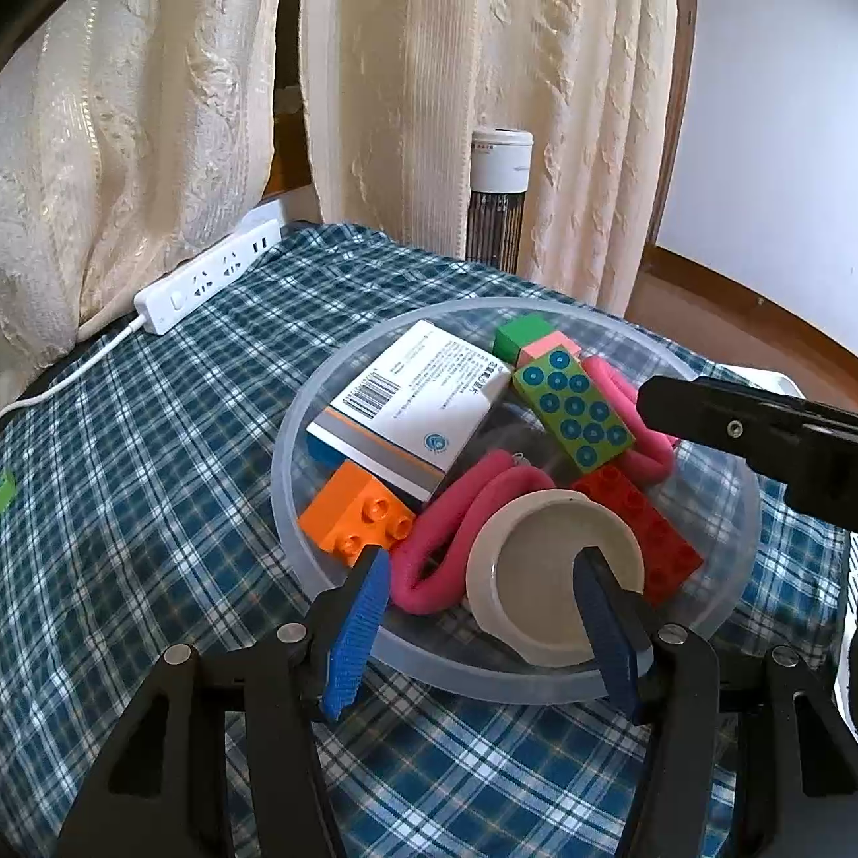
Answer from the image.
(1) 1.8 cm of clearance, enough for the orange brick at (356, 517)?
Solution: nope
